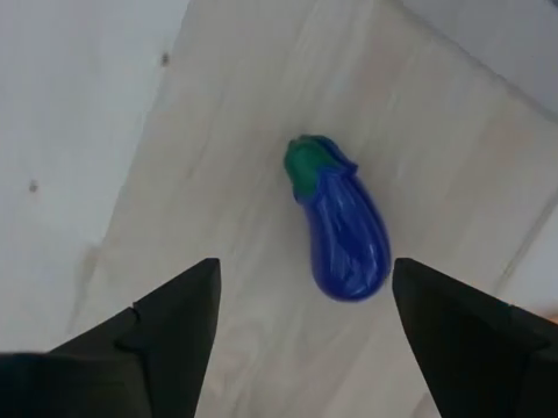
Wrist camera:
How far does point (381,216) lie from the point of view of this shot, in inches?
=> Approximately 7.1 inches
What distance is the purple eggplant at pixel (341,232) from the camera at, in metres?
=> Approximately 0.159 metres
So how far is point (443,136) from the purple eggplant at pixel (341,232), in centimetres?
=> Approximately 6.8 centimetres
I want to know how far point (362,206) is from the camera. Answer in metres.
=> Approximately 0.159 metres
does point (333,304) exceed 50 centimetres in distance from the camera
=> No
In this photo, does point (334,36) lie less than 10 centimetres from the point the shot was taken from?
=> No
